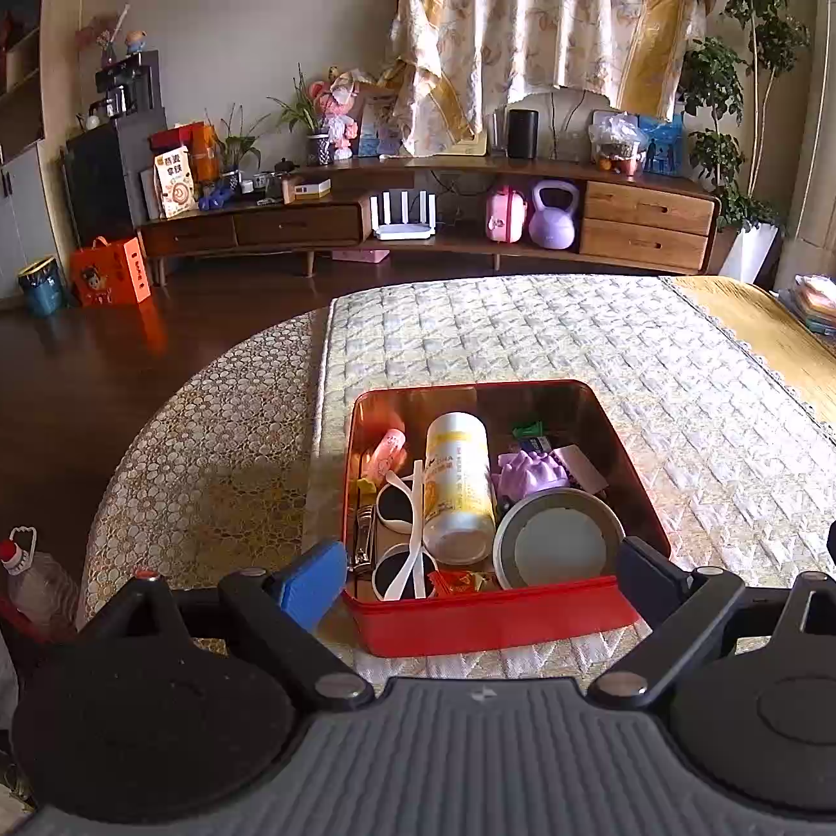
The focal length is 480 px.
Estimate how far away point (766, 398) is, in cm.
47.5
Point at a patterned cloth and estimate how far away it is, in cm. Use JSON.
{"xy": [749, 483], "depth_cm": 37.3}
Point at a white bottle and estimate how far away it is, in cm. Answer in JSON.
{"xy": [456, 494], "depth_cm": 28.7}
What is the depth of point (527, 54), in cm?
140.1
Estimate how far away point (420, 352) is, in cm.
51.6
